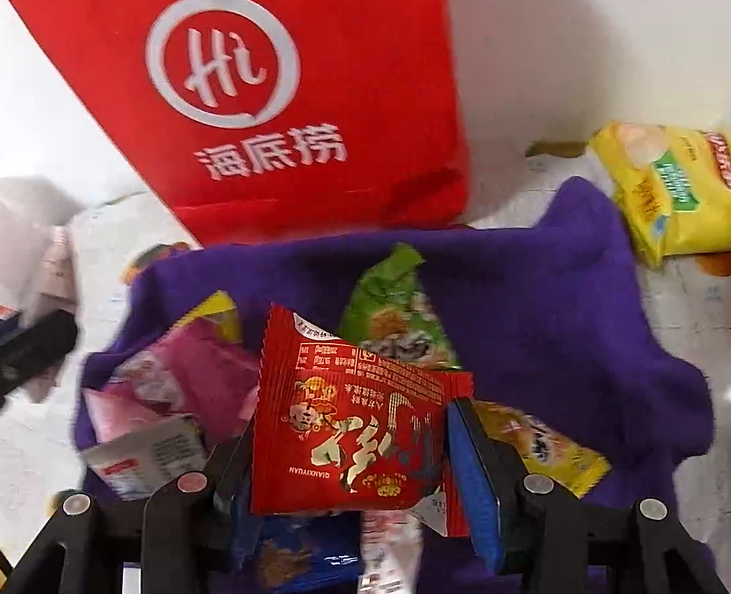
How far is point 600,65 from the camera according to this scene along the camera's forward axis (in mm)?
238

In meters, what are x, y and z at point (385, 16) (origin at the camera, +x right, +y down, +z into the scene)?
(0.009, -0.123, 0.144)

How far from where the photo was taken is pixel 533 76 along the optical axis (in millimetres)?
263

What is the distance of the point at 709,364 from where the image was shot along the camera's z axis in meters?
0.18

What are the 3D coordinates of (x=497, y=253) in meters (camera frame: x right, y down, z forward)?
(0.076, -0.025, 0.223)

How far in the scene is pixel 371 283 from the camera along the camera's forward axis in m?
0.20

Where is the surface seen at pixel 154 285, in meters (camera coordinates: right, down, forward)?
(-0.158, -0.009, 0.271)

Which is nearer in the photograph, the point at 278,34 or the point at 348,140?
the point at 278,34

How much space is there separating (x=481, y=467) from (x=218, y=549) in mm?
58

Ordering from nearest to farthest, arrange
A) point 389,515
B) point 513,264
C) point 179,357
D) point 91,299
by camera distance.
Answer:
point 389,515 → point 179,357 → point 513,264 → point 91,299

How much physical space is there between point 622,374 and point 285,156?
22.1 cm

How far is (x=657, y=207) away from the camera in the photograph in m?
0.19

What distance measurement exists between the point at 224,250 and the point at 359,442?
0.21 meters

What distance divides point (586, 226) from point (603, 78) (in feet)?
0.51

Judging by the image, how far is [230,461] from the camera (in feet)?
0.27

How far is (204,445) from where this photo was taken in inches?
7.00

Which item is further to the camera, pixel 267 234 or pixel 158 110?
pixel 267 234

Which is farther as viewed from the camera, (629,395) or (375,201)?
(375,201)

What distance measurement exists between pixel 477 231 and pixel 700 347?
6.48 inches

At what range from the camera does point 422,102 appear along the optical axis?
0.18 meters

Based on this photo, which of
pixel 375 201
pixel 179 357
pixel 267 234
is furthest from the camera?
pixel 267 234

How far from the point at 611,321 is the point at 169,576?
21.3cm

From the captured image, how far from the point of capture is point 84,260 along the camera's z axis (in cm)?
37.2
